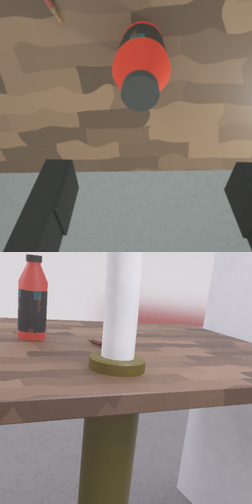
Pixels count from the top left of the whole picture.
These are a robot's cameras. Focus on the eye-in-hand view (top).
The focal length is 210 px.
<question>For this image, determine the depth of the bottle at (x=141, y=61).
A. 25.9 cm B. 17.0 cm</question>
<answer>B. 17.0 cm</answer>
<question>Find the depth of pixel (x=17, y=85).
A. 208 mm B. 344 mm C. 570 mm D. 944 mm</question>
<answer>B. 344 mm</answer>
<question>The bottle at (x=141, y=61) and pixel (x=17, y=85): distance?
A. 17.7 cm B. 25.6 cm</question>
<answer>B. 25.6 cm</answer>
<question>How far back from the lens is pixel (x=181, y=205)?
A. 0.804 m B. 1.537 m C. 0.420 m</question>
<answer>B. 1.537 m</answer>
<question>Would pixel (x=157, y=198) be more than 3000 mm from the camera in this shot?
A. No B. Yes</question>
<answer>A. No</answer>
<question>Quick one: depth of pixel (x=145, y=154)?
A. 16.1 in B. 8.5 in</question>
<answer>A. 16.1 in</answer>
